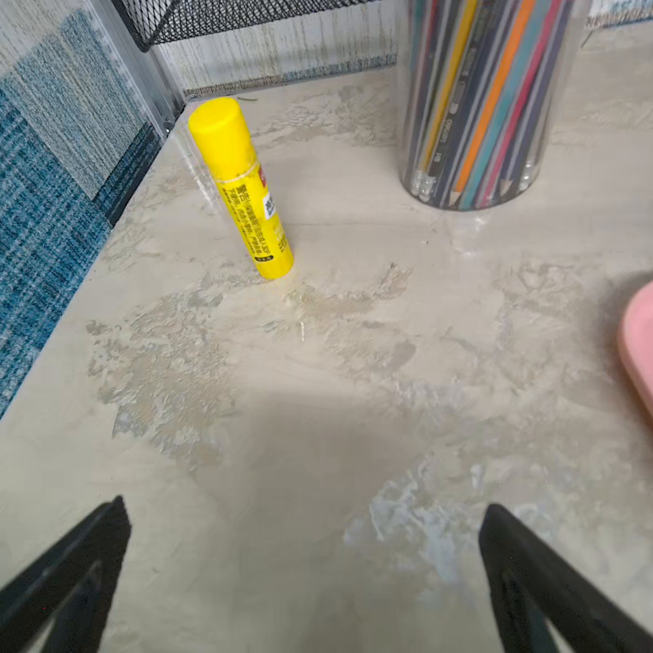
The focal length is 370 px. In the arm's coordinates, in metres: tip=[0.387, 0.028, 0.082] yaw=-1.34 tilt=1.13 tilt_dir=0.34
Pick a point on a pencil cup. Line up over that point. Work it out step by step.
Pencil cup: pixel (476, 102)
Going straight down, the gripper lands at: (339, 553)
Gap right in the picture: about 0.087 m
Gap up in the picture: about 0.161 m
Picture right, in the arm's axes = (cos(yaw), sin(yaw)) = (cos(-1.34), sin(-1.34)) = (0.229, -0.973)
Picture up, in the arm's axes = (-sin(yaw), cos(yaw)) = (0.973, 0.229)
Move = gap right * picture right + gap up * picture up = 0.087 * (0.229, -0.973) + 0.161 * (0.973, 0.229) = (0.177, -0.048) m
New position = tip + move = (0.387, 0.028) + (0.177, -0.048) = (0.564, -0.020) m
Distance to move = sqrt(0.177^2 + (-0.048)^2) = 0.183 m
Lined up before moving (within 0.02 m)? 0.183 >= 0.02, so no
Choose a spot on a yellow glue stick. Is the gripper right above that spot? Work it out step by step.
Yellow glue stick: pixel (241, 187)
Going straight down, the gripper lands at: (339, 553)
Gap right in the picture: about -0.027 m
Gap up in the picture: about 0.136 m
Picture right, in the arm's axes = (cos(yaw), sin(yaw)) = (cos(-1.34), sin(-1.34)) = (0.229, -0.973)
Picture up, in the arm's axes = (-sin(yaw), cos(yaw)) = (0.973, 0.229)
Move = gap right * picture right + gap up * picture up = -0.027 * (0.229, -0.973) + 0.136 * (0.973, 0.229) = (0.126, 0.057) m
New position = tip + move = (0.387, 0.028) + (0.126, 0.057) = (0.513, 0.085) m
Distance to move = sqrt(0.126^2 + 0.057^2) = 0.138 m
Lined up (within 0.02 m)? 0.138 >= 0.02, so no
